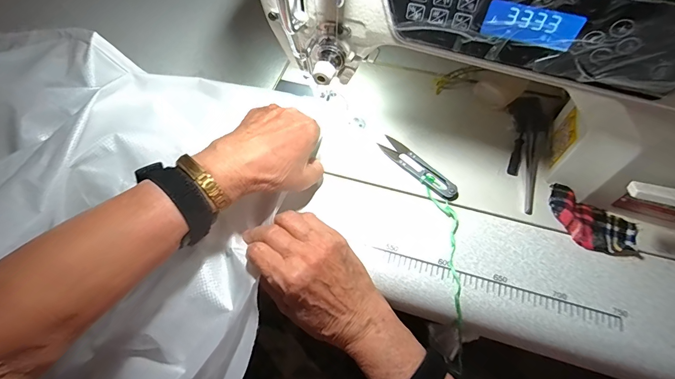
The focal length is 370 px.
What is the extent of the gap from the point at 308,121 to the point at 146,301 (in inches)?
8.57

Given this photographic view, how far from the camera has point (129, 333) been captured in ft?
1.038

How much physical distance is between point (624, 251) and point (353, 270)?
245mm

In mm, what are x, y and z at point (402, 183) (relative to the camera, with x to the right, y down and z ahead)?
(67, -7, 377)

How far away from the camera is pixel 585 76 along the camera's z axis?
24.3 cm

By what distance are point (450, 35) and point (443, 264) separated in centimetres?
19.4

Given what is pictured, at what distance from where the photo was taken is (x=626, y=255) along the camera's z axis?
328 mm

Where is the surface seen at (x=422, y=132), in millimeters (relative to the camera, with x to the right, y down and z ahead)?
(95, -63, 408)

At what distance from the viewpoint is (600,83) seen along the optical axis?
243 mm

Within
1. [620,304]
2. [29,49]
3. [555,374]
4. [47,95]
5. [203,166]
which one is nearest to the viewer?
[203,166]

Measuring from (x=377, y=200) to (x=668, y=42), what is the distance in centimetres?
23.9

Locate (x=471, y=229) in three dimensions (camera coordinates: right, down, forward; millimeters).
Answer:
(128, 39, 349)

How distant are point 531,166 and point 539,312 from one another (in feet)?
0.487

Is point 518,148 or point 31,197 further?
point 518,148

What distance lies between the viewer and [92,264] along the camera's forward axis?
0.232 metres

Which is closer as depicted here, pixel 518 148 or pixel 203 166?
pixel 203 166

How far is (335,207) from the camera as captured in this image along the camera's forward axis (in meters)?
0.366

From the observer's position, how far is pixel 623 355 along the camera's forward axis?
296 mm

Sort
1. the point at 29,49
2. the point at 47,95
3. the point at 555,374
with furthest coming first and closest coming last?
the point at 555,374
the point at 29,49
the point at 47,95

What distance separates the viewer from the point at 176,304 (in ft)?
1.029

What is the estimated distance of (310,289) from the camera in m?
0.282

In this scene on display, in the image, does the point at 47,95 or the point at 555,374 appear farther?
the point at 555,374

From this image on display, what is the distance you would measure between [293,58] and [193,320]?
0.254 metres
